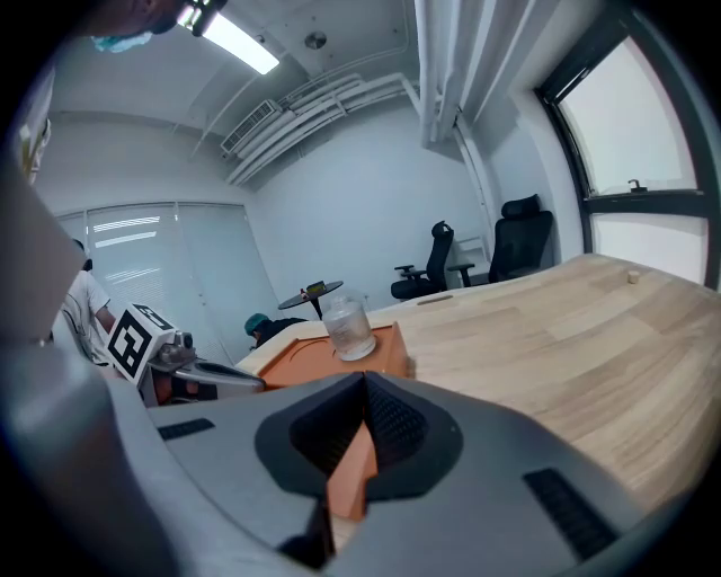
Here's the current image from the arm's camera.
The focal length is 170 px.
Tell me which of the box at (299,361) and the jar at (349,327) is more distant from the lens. The box
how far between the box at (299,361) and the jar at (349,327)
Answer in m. Approx. 0.139 m
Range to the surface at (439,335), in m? Approx. 0.345 m
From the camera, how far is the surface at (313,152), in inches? Approx. 77.5 in
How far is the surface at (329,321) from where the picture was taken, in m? Approx. 0.246 m
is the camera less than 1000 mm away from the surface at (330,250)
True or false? False
